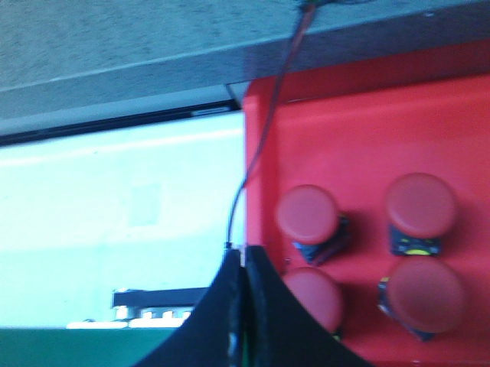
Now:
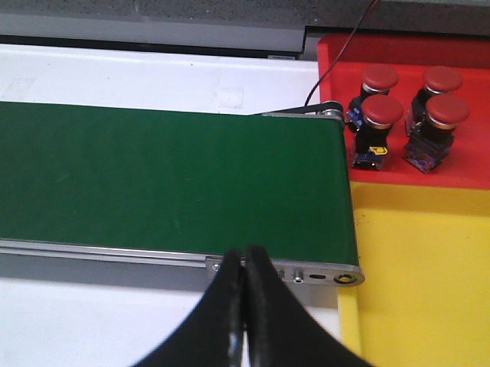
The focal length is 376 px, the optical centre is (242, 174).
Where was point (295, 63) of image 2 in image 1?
[227, 121]
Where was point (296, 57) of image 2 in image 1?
[229, 106]
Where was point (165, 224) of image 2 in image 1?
out of view
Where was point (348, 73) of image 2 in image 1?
[301, 126]
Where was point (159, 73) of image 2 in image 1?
[63, 174]
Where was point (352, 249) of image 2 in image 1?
out of view
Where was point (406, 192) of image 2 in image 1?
out of view
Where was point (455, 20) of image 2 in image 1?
[452, 30]
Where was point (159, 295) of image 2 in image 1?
out of view
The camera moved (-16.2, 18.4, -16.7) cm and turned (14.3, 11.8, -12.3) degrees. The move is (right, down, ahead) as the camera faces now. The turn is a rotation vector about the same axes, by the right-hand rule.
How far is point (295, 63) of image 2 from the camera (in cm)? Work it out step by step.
In image 1: (227, 121)
Lens distortion: small
Corrected for the turn = (227, 121) rotated by (-14.3, -11.8, 12.3) degrees = (150, 204)
Parallax in x = 150 − 295 = -145 px
Pixels from centre = 150 − 242 = -92 px
Depth = (focal length × move right − pixels from centre × move ahead) / parallax = (376 × (-16.2) − (-92) × (-16.7)) / (-145) = (-6091.2 − 1536.4) / (-145) = -7627.6 / (-145) = 52.6 cm
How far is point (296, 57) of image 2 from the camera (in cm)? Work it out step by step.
In image 1: (229, 106)
Lens distortion: small
Corrected for the turn = (229, 106) rotated by (-14.3, -11.8, 12.3) degrees = (156, 190)
Parallax in x = 156 − 296 = -140 px
Pixels from centre = 156 − 242 = -86 px
Depth = (focal length × move right − pixels from centre × move ahead) / parallax = (376 × (-16.2) − (-86) × (-16.7)) / (-140) = (-6091.2 − 1436.2) / (-140) = -7527.4 / (-140) = 53.8 cm
